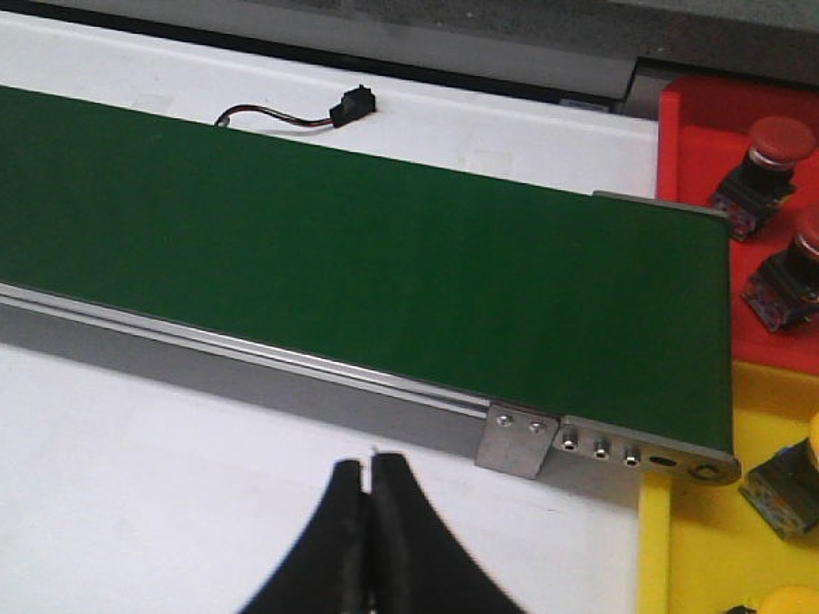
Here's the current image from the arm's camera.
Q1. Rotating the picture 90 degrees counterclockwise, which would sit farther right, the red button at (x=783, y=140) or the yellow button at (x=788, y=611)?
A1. the yellow button

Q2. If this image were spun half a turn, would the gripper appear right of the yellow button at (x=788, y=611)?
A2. yes

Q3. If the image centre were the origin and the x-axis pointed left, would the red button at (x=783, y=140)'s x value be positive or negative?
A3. negative

